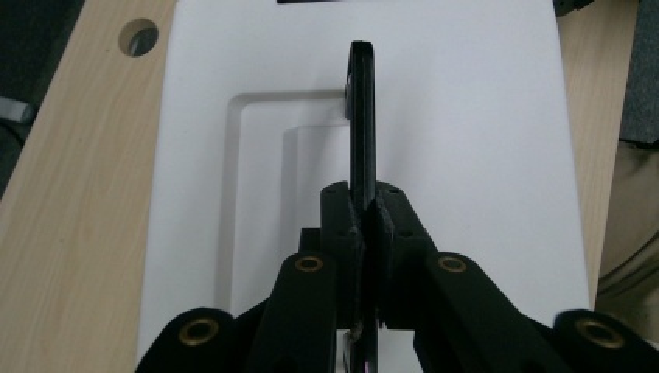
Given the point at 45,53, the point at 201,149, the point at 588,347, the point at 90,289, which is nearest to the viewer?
the point at 588,347

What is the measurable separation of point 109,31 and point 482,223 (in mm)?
464

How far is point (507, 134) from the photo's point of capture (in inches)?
4.80

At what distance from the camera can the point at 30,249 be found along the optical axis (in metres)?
0.357

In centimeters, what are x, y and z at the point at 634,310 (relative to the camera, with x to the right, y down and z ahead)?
(33.3, 13.5, 36.6)

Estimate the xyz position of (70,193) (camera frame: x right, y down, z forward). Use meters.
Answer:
(-0.282, 0.007, 0.364)

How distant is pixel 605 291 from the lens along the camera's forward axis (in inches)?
15.72

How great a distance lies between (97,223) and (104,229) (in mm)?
12

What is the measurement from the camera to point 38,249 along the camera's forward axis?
0.356m

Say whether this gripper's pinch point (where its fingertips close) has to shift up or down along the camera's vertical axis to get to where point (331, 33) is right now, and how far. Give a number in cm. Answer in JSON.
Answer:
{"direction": "up", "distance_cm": 7.5}

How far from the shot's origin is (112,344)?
1.079 feet

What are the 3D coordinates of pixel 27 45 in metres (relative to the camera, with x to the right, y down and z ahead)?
(-1.125, -0.524, 1.248)

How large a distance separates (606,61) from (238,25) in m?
0.363

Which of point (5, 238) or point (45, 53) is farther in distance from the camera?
point (45, 53)

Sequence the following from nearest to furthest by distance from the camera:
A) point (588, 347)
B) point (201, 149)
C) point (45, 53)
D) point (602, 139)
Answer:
point (588, 347)
point (201, 149)
point (602, 139)
point (45, 53)

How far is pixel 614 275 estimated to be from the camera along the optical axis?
394 mm

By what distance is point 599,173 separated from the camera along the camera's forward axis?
1.025ft

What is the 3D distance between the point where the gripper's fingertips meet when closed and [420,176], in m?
0.028

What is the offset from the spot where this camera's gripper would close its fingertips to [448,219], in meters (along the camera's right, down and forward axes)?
(0.032, 0.004, 0.005)

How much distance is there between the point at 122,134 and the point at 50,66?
1.223 m

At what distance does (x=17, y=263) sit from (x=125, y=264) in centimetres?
12.2

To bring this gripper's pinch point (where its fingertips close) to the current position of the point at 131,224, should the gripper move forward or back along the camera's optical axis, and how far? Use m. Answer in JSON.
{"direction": "forward", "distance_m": 0.237}

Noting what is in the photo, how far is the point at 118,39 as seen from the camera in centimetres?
39.4

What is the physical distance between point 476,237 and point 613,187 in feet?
1.310

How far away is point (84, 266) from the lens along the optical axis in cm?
34.7

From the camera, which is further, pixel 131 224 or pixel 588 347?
pixel 131 224

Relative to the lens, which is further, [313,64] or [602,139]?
[602,139]
